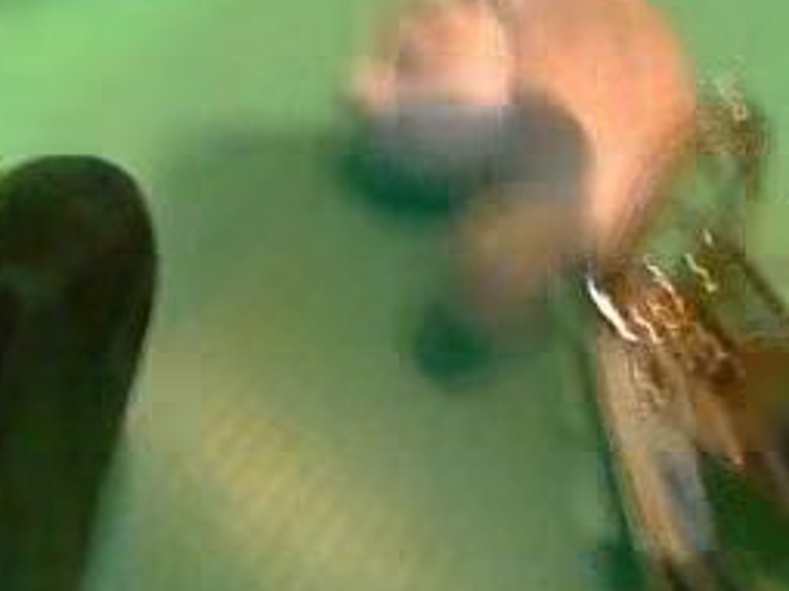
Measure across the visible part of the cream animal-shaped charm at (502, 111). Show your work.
Physical size ≈ 3.6 cm
Opposite edges: (388, 24), (631, 210)
Size in pixels = √((631 − 388)² + (210 − 24)²) = 306 px
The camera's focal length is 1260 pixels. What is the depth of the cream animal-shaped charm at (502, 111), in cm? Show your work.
Distance from the camera = focal length × physical size ÷ size in pixels = 1260 × 3.6 ÷ 306 = 14.8 cm
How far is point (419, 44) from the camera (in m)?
0.142
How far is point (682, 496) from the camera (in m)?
0.129
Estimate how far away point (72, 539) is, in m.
0.084
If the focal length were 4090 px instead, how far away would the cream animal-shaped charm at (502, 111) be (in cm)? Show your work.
Distance from the camera = focal length × physical size ÷ size in pixels = 4090 × 3.6 ÷ 306 = 48.1 cm
